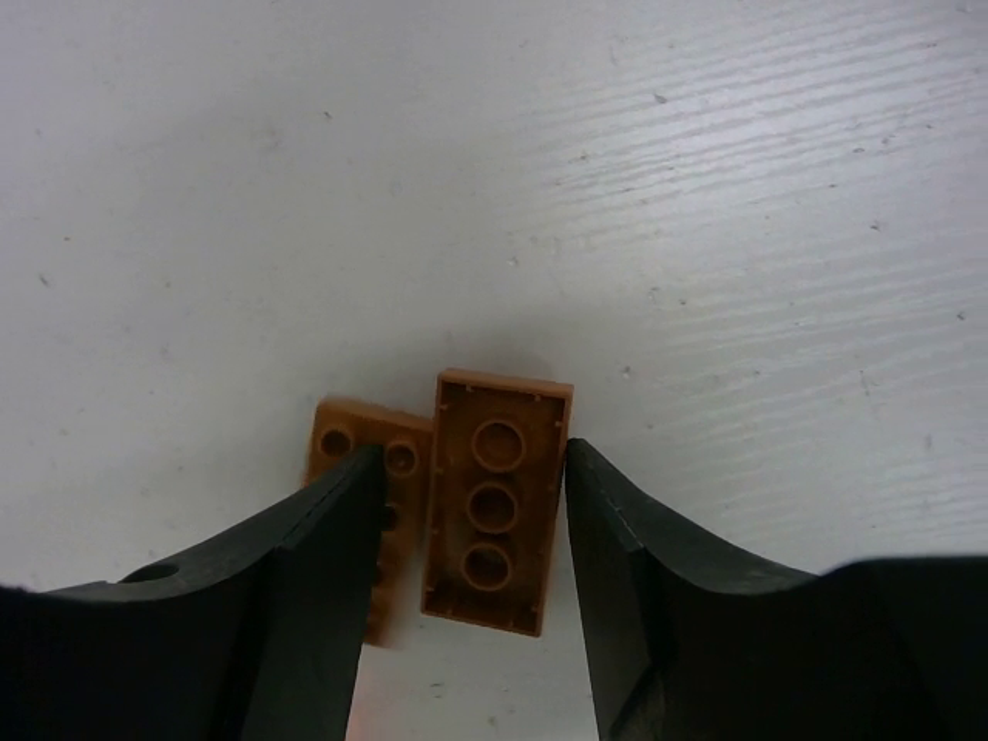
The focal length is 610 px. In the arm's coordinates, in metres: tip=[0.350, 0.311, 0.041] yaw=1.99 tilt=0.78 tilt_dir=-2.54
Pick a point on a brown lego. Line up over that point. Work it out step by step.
Brown lego: at (499, 446)
Where the gripper would land: (475, 453)
Gap right in the picture ≈ 0.007 m
Gap up in the picture ≈ 0.003 m
Picture right, in the arm's axes = (cos(yaw), sin(yaw)) = (cos(1.99), sin(1.99)) = (-0.407, 0.913)
Picture up, in the arm's axes = (-sin(yaw), cos(yaw)) = (-0.913, -0.407)
Move = gap right × picture right + gap up × picture up = 0.007 × (-0.407, 0.913) + 0.003 × (-0.913, -0.407) = (-0.006, 0.005) m
Goal = tip + move = (0.350, 0.311) + (-0.006, 0.005) = (0.344, 0.316) m
Length of the move = √((-0.006)² + 0.005²) = 0.008 m
Lined up before the move (within 0.02 m)? 0.008 < 0.02, so yes
